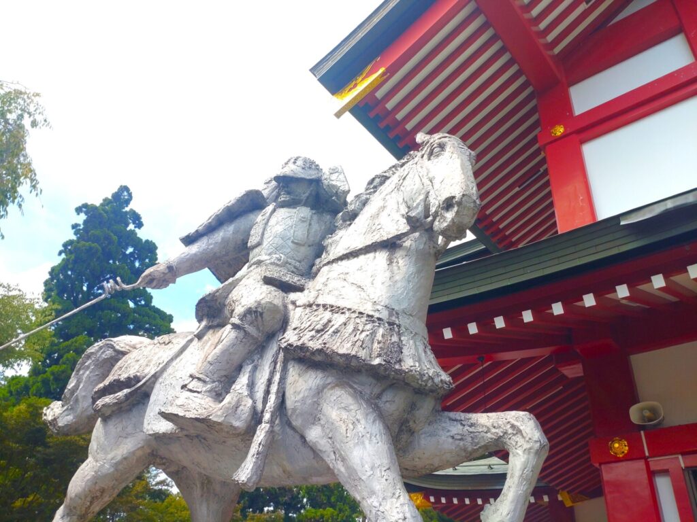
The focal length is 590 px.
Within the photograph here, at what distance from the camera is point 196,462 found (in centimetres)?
273

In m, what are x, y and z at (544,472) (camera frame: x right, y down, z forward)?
(2.24, 2.41, 6.77)

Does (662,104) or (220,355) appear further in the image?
(662,104)

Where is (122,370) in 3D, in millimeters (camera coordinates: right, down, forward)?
(-1189, 578, 3125)

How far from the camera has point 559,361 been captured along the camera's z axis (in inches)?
185

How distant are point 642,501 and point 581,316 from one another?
4.10ft

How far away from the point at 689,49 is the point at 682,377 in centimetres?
282

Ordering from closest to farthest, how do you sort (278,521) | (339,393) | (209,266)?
(339,393), (209,266), (278,521)

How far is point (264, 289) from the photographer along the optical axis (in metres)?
2.56

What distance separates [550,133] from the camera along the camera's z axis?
5.36 metres

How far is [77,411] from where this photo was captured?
3271 millimetres

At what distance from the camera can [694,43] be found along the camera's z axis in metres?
4.91

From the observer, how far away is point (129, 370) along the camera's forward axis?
3.07 metres

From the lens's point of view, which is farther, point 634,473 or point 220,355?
point 634,473

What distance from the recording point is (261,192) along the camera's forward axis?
10.4ft

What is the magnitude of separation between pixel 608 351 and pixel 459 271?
1.40m

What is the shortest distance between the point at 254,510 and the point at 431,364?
36.2ft

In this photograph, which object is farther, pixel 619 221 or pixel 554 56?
pixel 554 56

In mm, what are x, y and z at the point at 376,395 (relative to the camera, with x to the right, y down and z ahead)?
(102, 496, 2193)

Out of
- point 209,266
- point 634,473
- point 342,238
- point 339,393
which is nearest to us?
point 339,393

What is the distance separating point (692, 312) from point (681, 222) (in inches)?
47.0

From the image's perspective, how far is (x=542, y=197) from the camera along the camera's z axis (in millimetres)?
7312

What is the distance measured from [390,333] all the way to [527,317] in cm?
181
